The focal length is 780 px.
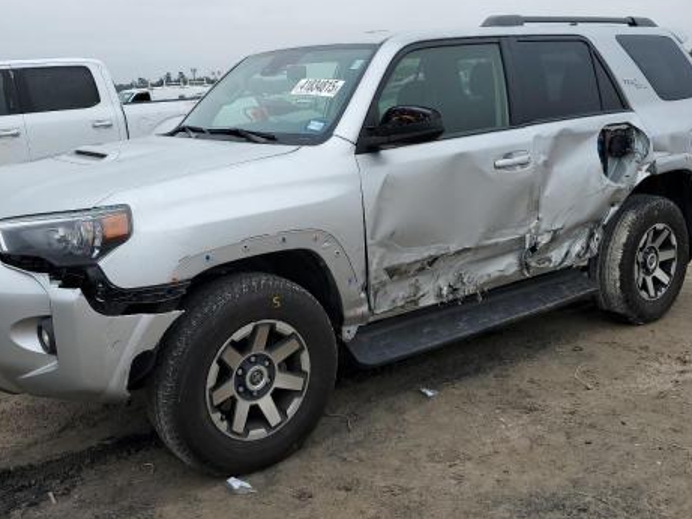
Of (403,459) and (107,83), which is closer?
(403,459)

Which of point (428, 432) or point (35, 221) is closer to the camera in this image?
point (35, 221)

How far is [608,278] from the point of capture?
481 centimetres

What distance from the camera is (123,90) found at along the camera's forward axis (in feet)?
41.1

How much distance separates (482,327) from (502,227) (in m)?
0.53

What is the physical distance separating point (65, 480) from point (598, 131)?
3.38 meters

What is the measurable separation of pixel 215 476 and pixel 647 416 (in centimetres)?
208

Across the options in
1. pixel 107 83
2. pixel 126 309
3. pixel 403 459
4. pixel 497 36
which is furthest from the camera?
pixel 107 83

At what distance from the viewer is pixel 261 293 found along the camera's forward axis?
3.14m

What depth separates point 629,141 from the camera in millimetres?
4709

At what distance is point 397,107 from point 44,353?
1.89 meters

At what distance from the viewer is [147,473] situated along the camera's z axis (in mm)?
3385

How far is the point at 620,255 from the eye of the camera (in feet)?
15.6

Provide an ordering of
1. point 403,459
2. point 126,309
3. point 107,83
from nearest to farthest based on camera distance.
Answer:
point 126,309 → point 403,459 → point 107,83

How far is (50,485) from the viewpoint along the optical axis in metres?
3.30

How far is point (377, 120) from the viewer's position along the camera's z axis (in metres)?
3.62

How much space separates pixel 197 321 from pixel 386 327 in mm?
1111

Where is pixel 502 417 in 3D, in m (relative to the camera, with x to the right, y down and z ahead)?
(0.76, 0.77, 3.85)

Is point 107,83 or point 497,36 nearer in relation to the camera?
point 497,36

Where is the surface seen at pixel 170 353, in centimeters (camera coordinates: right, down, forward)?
(-67, 36, 298)

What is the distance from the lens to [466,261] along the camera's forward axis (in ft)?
13.1

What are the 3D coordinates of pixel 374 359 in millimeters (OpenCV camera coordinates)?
(131, 459, 3612)

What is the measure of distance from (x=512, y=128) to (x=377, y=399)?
160 centimetres
